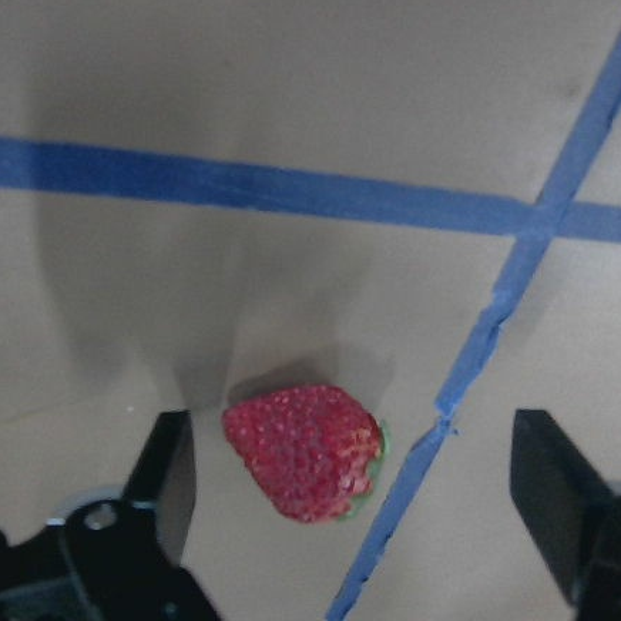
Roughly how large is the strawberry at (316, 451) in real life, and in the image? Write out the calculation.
True size ≈ 3.2 cm
Edges: (276, 392), (355, 508)
Size in the image = √((355 − 276)² + (508 − 392)²) = 140 px
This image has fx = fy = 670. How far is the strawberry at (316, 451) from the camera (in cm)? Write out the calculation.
Depth = focal length × true size ÷ size in the image = 670 × 3.2 ÷ 140 = 15.3 cm
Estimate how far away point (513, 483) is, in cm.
14.6
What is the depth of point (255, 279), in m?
0.14
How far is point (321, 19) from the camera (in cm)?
11.3
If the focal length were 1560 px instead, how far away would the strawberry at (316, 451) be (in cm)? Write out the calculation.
Depth = focal length × true size ÷ size in the image = 1560 × 3.2 ÷ 140 = 35.7 cm
